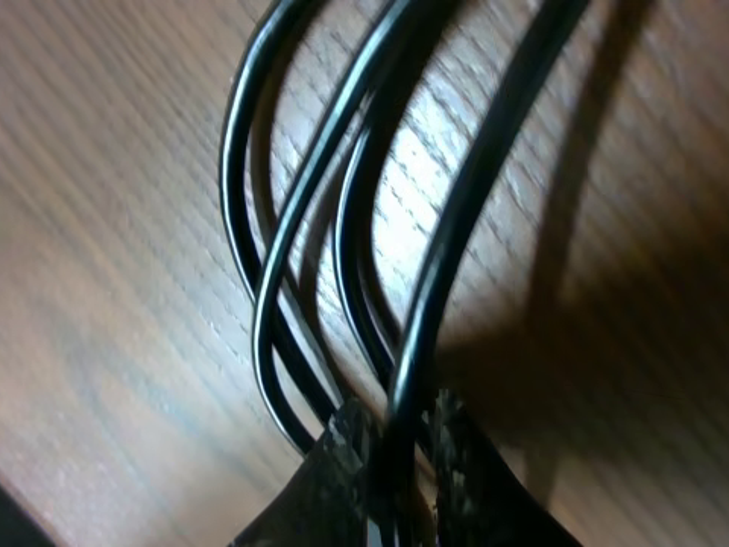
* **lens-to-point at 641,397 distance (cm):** 7.8
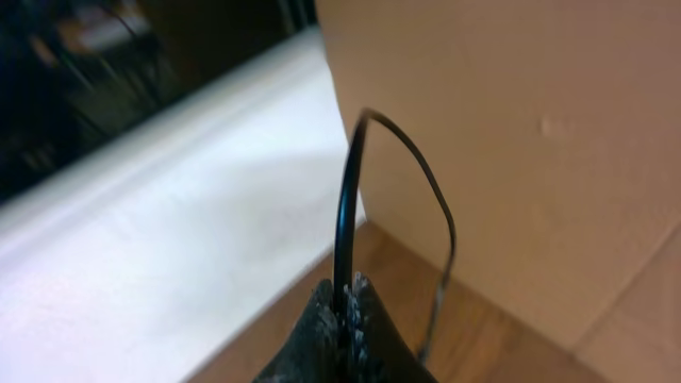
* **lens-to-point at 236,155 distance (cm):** 46.3
